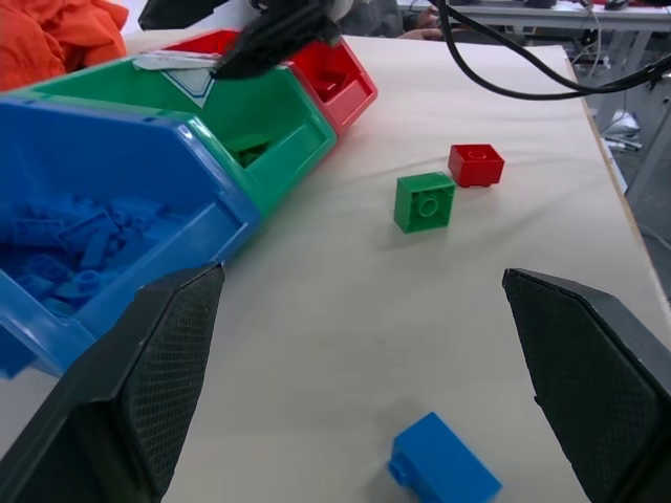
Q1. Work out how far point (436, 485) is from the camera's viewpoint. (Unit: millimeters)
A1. Roughly 131 millimeters from the viewpoint.

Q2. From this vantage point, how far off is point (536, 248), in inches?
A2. Maybe 10.0 inches.

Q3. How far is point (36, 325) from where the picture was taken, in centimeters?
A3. Approximately 14.0 centimeters.

